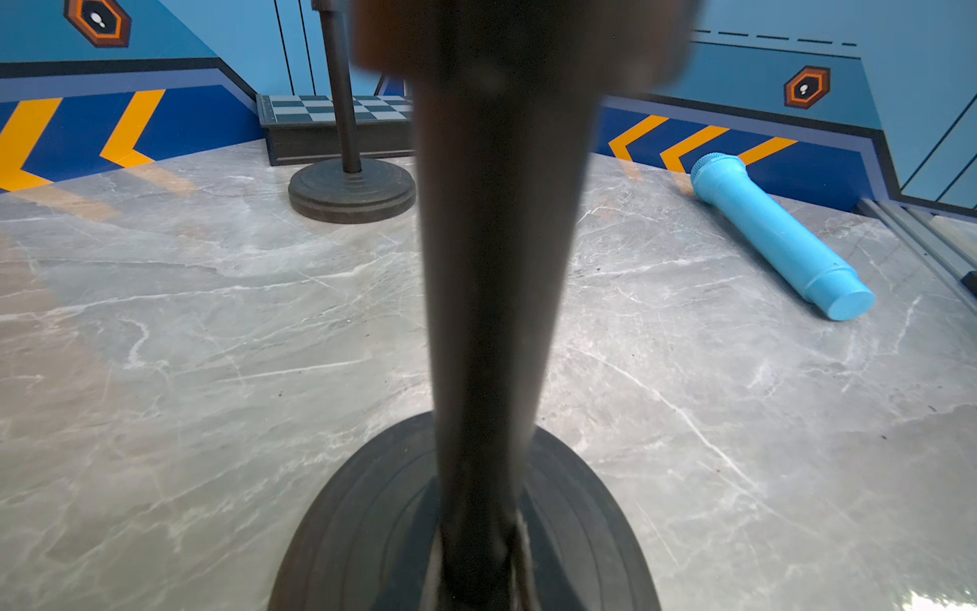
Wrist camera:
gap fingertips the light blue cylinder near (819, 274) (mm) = 288
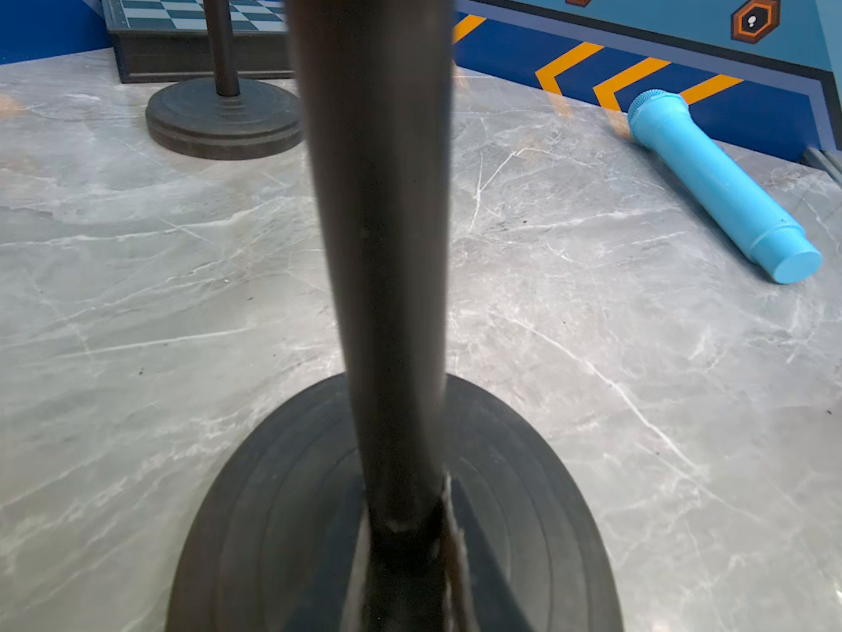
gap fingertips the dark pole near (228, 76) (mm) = 297
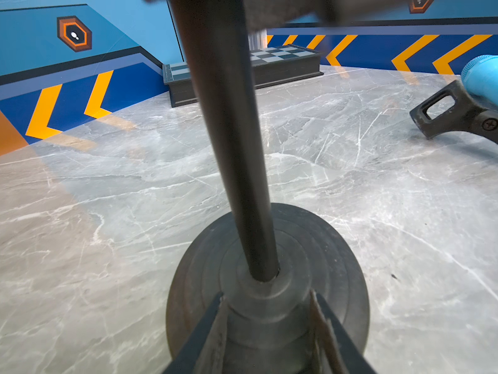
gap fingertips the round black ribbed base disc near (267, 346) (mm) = 17
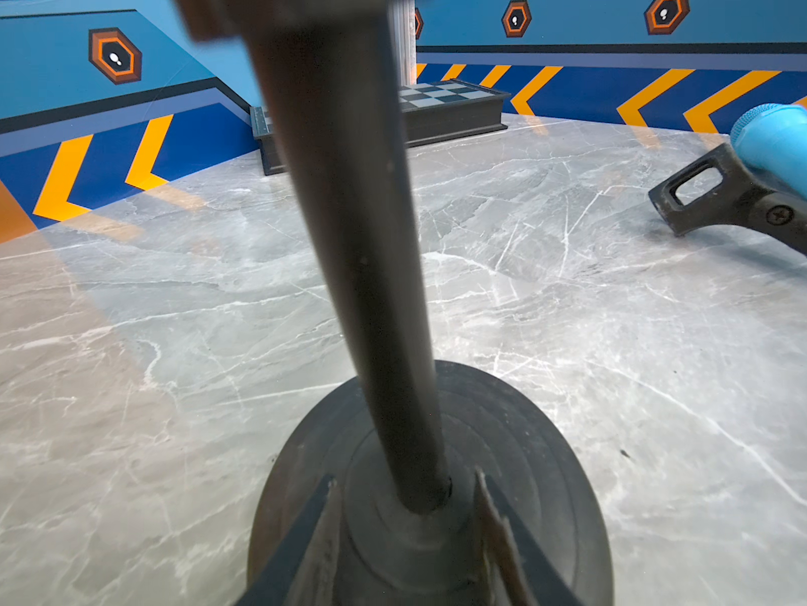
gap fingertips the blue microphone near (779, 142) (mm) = 397
